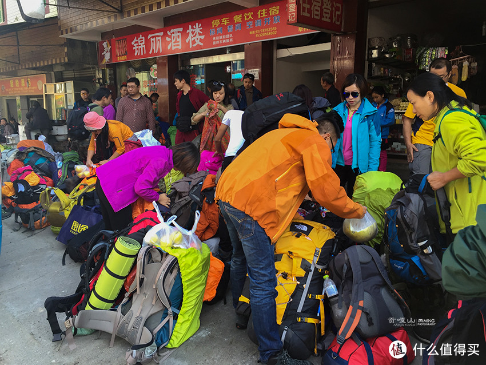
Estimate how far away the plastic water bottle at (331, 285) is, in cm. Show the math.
Edge pixels: (325, 274), (333, 297)
Actual size: about 15.5 cm
Apparent size = sqrt((333 - 325)^2 + (297 - 274)^2) = 24 px
Focal length: about 350 px
Depth = focal length * actual size / apparent size = 350 * 15.5 / 24 = 226.0 cm
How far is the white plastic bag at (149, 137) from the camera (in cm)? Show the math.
Edge pixels: (134, 133), (160, 144)
Actual size: about 40.1 cm
Apparent size = sqrt((160 - 134)^2 + (144 - 133)^2) = 28 px
Depth = focal length * actual size / apparent size = 350 * 40.1 / 28 = 501.2 cm
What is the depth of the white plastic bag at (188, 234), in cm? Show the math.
Edge pixels: (196, 210), (196, 249)
Actual size: about 29.8 cm
Apparent size = 249 - 210 = 39 px
Depth = focal length * actual size / apparent size = 350 * 29.8 / 39 = 267.4 cm
